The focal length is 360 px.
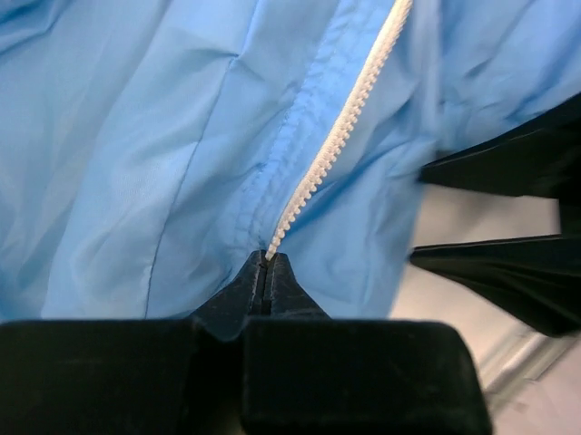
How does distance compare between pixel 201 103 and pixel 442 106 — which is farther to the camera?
pixel 442 106

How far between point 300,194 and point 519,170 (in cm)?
13.0

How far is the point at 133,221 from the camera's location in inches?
7.14

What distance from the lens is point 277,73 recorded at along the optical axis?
0.189 m

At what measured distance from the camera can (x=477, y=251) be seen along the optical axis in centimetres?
16.0

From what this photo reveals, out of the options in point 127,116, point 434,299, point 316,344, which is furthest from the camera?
point 434,299

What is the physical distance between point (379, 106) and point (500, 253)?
102 millimetres

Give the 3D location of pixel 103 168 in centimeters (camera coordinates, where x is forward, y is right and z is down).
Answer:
(18.5, -9.4, -2.8)

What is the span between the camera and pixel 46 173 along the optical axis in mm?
207

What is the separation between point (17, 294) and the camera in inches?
8.51

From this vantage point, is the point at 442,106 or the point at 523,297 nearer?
the point at 523,297

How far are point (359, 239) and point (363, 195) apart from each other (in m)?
0.026

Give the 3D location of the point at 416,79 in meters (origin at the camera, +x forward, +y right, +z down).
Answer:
(0.207, 0.078, -0.083)

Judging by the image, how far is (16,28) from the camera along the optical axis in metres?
0.187

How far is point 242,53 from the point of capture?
185 millimetres

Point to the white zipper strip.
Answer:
(345, 127)

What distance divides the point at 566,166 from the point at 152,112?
21.7cm

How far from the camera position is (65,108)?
19.9 cm
